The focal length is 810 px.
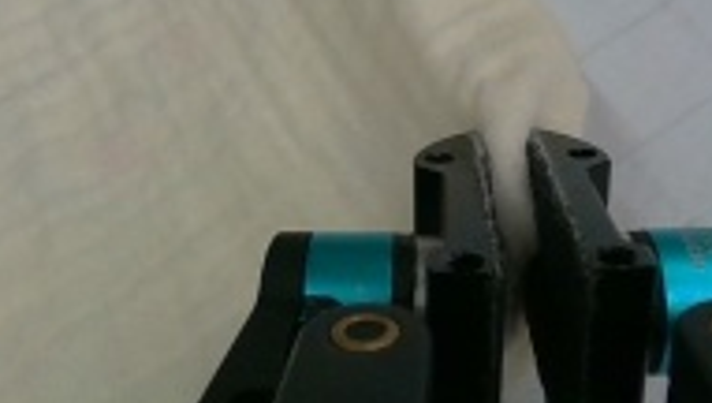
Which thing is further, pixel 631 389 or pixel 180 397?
pixel 180 397

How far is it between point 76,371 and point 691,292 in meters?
0.10

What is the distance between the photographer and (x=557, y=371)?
0.278 ft

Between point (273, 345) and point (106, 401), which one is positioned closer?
point (273, 345)

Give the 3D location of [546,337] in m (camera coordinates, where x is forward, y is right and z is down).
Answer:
(0.090, 0.021, 0.015)

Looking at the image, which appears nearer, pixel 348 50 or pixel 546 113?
pixel 546 113

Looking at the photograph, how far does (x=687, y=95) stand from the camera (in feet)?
0.42

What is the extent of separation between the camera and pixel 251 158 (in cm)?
14.2

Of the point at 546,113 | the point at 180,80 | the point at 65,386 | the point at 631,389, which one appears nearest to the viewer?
the point at 631,389

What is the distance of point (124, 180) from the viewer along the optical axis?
5.88 inches

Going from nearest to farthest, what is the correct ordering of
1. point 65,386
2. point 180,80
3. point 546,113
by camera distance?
point 546,113
point 65,386
point 180,80

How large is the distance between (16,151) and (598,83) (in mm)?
108

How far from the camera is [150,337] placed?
135 millimetres

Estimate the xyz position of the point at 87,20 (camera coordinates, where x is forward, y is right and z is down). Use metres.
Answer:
(0.169, -0.054, -0.037)

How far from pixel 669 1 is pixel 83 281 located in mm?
112

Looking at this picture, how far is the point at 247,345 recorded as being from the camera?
78mm

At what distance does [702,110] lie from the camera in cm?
12.7

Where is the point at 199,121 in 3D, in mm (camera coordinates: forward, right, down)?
(151, -28, -15)

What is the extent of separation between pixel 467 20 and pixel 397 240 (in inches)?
2.19

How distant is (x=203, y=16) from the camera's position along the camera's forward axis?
16.1cm

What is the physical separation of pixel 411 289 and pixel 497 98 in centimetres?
4.2

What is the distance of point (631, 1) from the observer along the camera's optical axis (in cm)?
13.9

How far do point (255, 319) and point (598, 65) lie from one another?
0.08m
